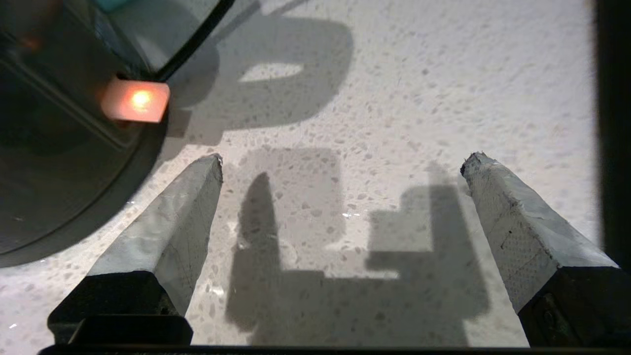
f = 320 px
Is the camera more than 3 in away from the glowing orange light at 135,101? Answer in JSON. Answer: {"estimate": true}
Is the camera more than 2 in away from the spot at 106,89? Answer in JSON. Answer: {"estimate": true}
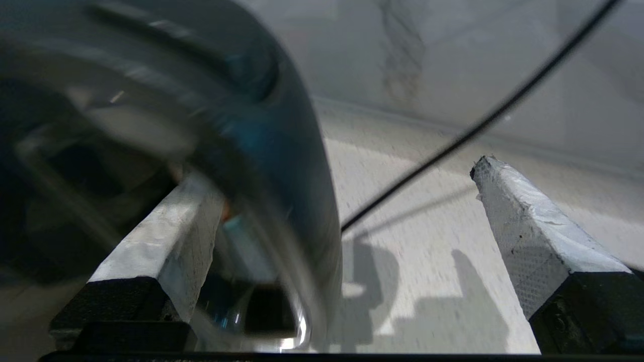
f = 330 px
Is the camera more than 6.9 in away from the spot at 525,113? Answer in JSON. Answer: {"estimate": true}
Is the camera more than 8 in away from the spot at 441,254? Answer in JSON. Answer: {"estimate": true}
